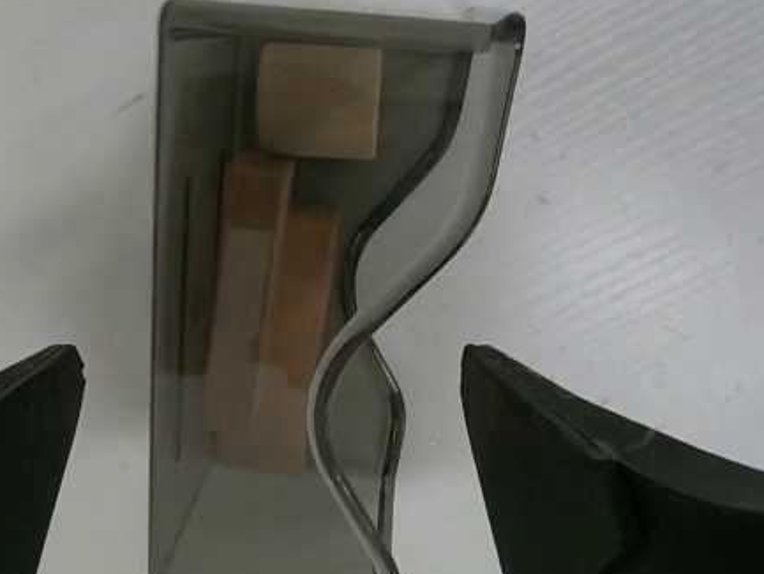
Q1. How much distance separates the camera from the dark grey box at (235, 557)? (in mm) Tell me briefly.
A1. I'd say 263 mm.

Q2. Determine the left-right offset of the dark grey box from the fingertips. (in mm) Tell me briefly.
A2. Approximately 16 mm left.

